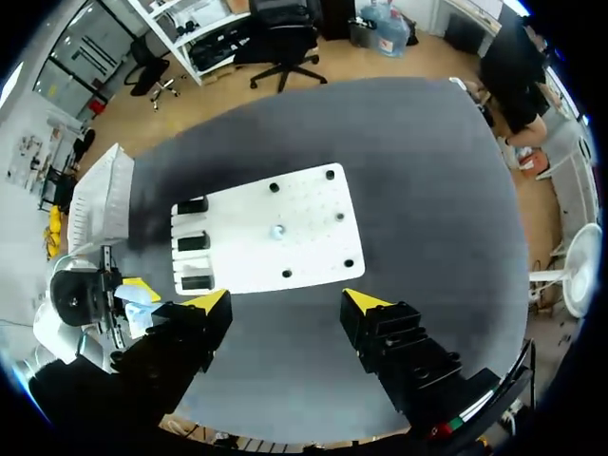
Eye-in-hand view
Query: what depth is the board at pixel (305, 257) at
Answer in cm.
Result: 25.8 centimetres.
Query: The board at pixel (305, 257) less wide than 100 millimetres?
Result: No.
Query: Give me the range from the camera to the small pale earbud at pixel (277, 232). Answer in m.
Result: 0.265 metres.
